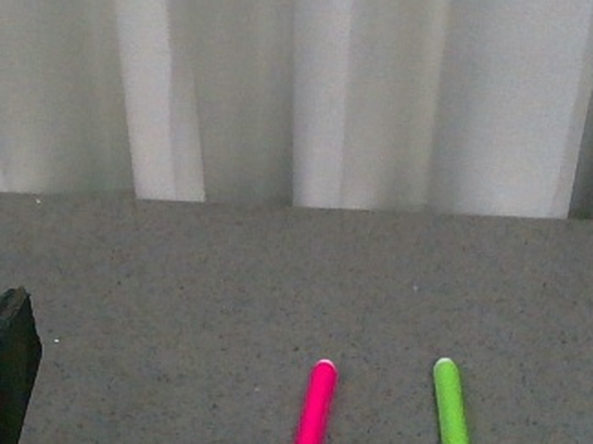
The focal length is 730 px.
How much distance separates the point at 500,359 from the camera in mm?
498

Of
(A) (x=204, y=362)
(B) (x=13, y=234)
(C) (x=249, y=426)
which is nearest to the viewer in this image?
(C) (x=249, y=426)

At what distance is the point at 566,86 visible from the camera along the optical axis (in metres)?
0.564

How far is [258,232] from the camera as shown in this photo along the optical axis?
0.611m

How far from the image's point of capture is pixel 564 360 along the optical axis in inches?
19.56

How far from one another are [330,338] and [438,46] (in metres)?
0.250

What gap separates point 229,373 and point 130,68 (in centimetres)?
25.5

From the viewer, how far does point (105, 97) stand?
638mm

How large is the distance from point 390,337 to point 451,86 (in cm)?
21.6

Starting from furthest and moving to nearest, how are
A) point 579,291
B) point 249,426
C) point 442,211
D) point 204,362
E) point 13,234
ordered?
point 442,211
point 13,234
point 579,291
point 204,362
point 249,426

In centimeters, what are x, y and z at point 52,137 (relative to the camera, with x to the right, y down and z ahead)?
(-22.1, -7.6, 64.5)

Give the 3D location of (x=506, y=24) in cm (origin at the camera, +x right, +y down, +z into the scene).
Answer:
(15.9, -15.0, 54.8)

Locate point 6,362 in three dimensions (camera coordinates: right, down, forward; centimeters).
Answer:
(-3.6, 1.7, 9.0)

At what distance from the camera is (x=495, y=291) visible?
0.553m

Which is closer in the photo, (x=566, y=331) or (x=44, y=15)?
(x=566, y=331)

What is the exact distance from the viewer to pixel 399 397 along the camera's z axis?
0.470 meters

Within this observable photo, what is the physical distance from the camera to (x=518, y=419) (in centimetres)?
45.7

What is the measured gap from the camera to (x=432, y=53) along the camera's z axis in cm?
58.8

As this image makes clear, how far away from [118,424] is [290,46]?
31.5 centimetres

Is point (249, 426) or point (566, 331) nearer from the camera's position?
point (249, 426)

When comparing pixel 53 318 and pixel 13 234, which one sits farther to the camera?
pixel 13 234

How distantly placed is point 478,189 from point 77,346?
35.6cm

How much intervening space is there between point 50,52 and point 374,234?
31.2 cm
